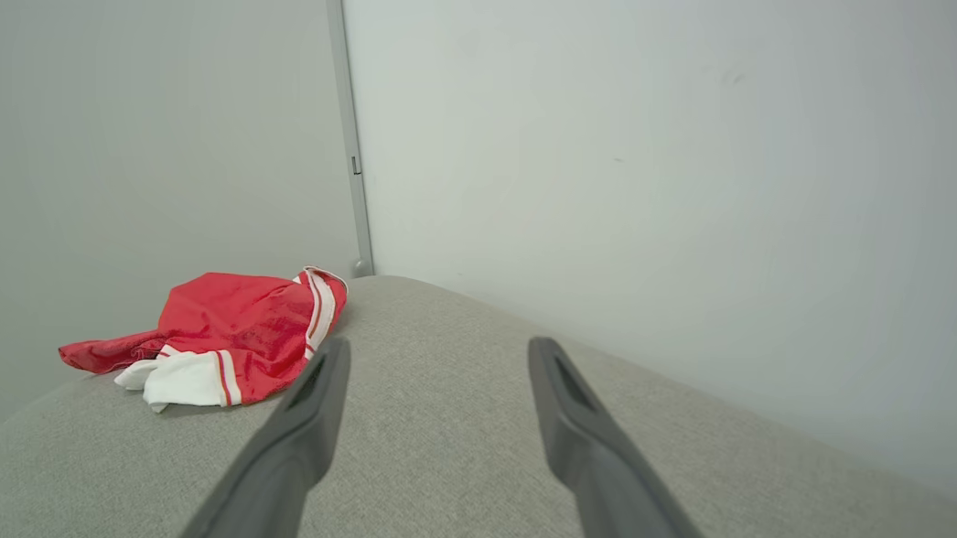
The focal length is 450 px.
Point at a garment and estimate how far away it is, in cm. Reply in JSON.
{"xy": [245, 326], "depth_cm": 42.3}
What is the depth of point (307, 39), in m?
0.778
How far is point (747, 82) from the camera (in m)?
0.418
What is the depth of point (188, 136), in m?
0.708
